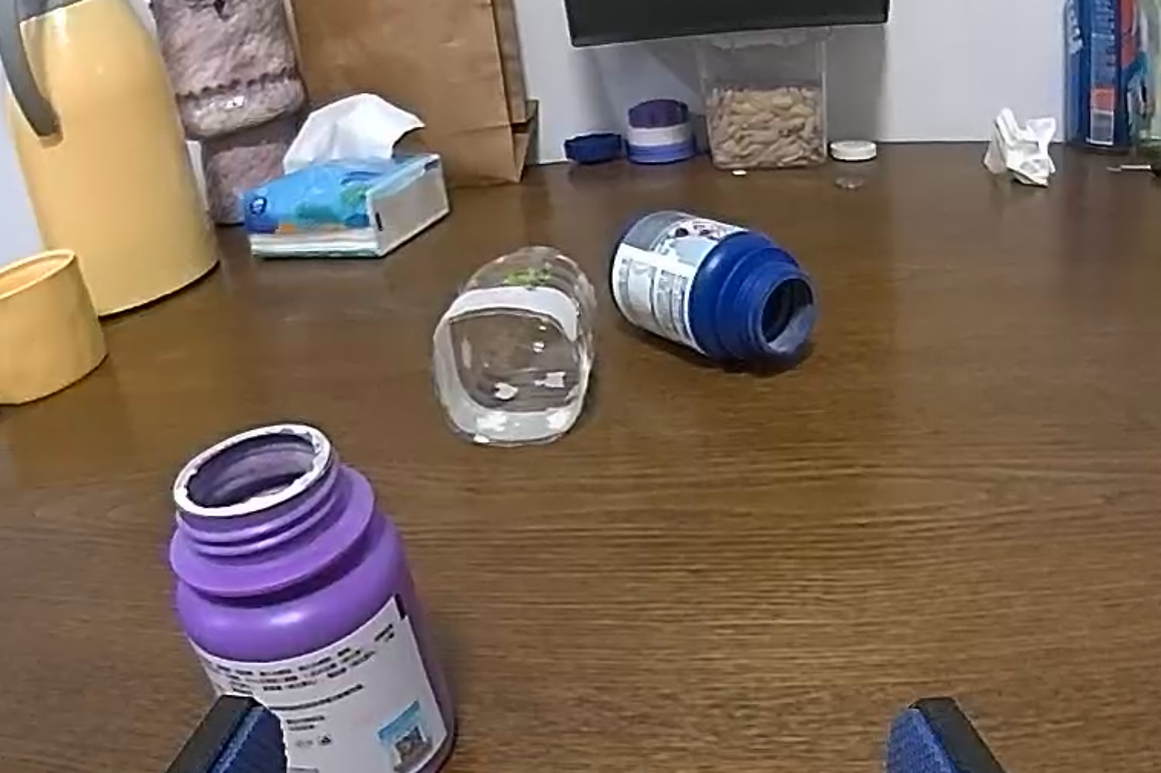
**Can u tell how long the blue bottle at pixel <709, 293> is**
10.3 centimeters

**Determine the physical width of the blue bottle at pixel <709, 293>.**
6.3 centimeters

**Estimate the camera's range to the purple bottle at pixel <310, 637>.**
21.1 centimeters

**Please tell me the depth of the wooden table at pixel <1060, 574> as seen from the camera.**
28.6 centimeters

